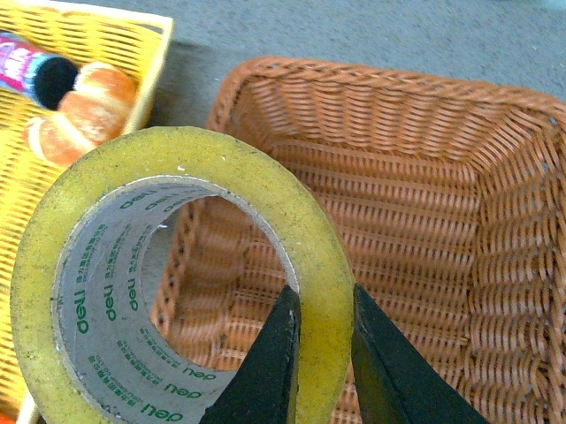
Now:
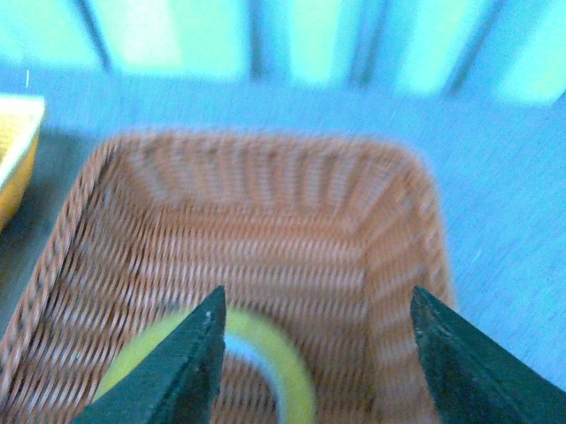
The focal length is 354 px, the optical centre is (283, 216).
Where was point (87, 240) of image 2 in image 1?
hidden
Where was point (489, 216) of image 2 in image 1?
out of view
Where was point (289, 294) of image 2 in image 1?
[398, 238]
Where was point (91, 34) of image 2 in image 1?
out of view
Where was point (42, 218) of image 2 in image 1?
hidden
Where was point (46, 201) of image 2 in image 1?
[167, 115]
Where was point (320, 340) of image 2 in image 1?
[423, 285]
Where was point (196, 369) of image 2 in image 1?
on the gripper
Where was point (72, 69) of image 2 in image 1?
out of view
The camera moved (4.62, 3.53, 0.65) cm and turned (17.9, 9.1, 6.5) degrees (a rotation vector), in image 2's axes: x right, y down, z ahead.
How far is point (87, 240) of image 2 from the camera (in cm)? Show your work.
Same point in image 1: hidden, so can't triangulate
Depth ≈ 23.0 cm
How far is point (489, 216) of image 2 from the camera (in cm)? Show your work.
Same point in image 1: out of view, so can't triangulate
Depth ≈ 30.3 cm
